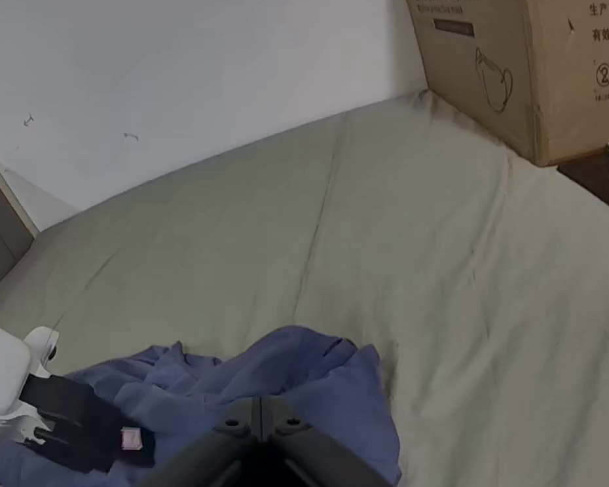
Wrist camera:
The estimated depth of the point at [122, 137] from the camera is 107.2 centimeters.
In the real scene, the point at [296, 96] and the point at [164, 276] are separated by 69.6 centimeters, point to point.
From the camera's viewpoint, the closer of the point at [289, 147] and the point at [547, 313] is the point at [547, 313].
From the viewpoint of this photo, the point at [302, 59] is 99.1 centimeters away.
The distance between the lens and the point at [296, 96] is 105.0 centimeters.
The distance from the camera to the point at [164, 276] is 61.7 centimeters.
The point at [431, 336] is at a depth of 36.6 centimeters.
